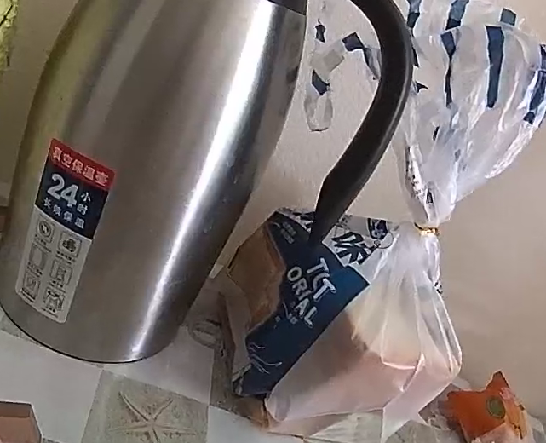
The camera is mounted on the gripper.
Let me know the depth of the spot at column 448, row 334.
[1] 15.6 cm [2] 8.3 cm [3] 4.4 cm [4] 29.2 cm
[4] 29.2 cm
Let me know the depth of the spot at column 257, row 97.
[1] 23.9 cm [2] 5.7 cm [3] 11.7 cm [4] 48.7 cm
[1] 23.9 cm
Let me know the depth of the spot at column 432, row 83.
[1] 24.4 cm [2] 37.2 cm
[1] 24.4 cm
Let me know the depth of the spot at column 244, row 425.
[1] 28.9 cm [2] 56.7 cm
[1] 28.9 cm
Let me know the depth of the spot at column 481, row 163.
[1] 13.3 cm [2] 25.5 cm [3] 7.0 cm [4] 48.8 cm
[2] 25.5 cm
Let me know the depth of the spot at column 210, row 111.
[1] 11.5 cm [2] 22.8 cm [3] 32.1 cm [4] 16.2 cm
[2] 22.8 cm
